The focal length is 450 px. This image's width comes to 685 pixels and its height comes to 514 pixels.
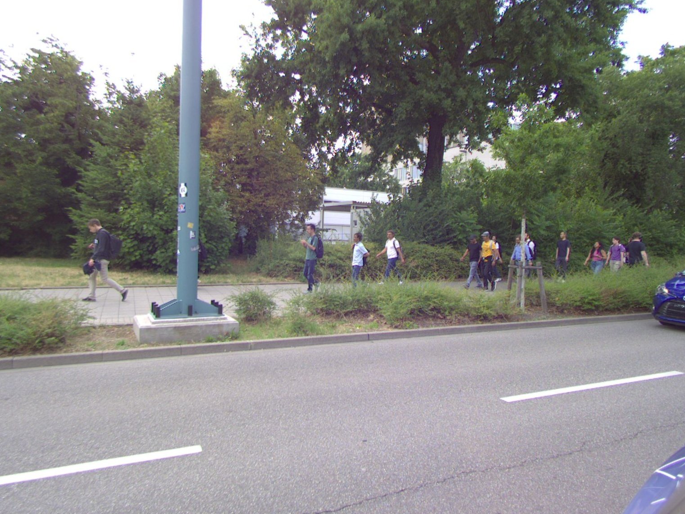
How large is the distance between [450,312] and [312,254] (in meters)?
4.06

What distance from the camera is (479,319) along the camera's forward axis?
9.06 m

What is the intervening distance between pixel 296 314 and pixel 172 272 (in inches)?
365

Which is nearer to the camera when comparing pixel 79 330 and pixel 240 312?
pixel 79 330

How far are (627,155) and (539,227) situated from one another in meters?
9.61

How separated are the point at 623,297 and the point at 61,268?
1720cm

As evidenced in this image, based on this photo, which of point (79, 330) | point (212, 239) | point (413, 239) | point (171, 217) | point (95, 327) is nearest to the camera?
point (79, 330)

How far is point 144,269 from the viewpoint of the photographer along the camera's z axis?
15.2 meters

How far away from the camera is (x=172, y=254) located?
1527cm

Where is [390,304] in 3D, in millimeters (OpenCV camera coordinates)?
(863, 839, 8347)

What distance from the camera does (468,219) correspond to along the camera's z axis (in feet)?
55.3

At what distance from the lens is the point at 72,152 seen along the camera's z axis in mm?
21294

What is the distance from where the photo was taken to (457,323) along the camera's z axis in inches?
331

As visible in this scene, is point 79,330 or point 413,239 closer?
point 79,330

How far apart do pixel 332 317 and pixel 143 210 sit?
9159 millimetres

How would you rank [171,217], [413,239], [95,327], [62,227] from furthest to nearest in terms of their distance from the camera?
1. [62,227]
2. [413,239]
3. [171,217]
4. [95,327]

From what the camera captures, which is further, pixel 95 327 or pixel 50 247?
pixel 50 247

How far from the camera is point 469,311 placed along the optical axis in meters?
9.43

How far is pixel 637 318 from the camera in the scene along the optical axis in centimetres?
1026

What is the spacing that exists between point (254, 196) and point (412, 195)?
7.88 meters

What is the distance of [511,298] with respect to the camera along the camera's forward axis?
10.4m

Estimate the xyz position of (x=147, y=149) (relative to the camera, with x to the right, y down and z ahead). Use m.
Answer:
(-6.54, -3.47, 14.50)

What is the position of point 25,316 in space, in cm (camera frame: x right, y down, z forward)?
(-407, 74, 548)
